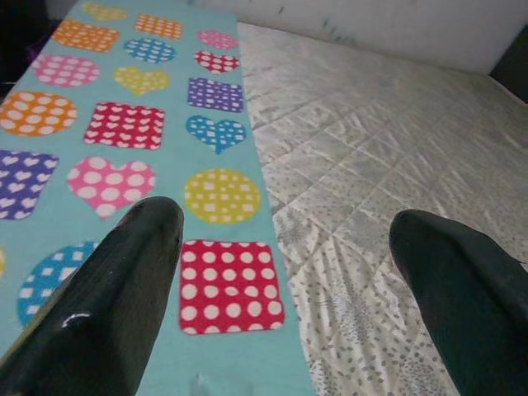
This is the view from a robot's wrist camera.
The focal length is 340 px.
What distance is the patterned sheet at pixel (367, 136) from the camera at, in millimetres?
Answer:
839
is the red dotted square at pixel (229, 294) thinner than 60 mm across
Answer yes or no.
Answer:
no
